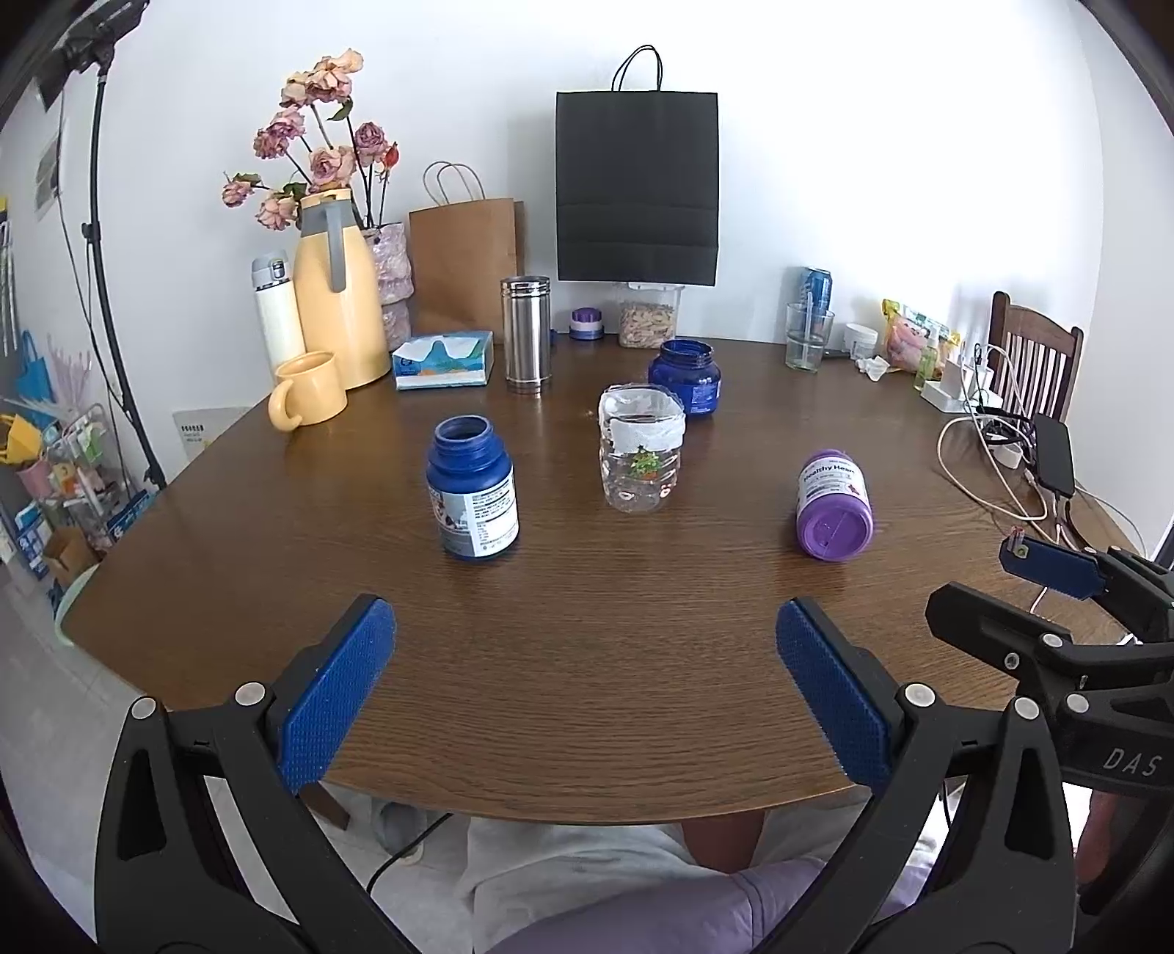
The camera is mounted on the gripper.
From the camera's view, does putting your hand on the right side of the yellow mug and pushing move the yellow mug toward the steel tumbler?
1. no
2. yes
1
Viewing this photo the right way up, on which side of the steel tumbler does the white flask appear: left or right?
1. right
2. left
2
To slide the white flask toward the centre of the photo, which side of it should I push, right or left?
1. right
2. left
2
